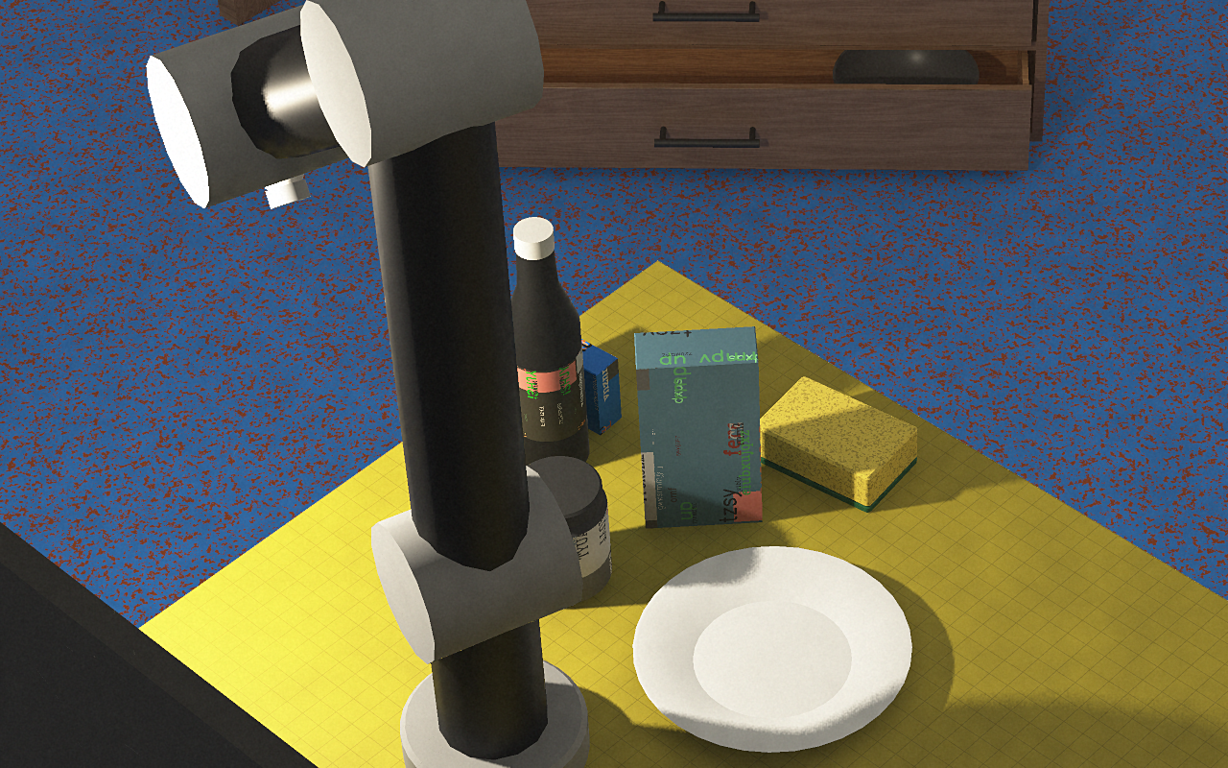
more distant of the bottle seen at (547,349) / the surface at (951,240) = surface at (951,240)
3D dist the sponge seen at (837,444) to the plate seen at (772,649) (m) = 0.19
which farther the plate seen at (772,649) vs the surface at (450,341) = plate seen at (772,649)
the sponge seen at (837,444) depth estimate (m) = 2.55
the box seen at (699,426) camera range (m) = 2.47
the surface at (697,493) observed depth (m) = 2.52
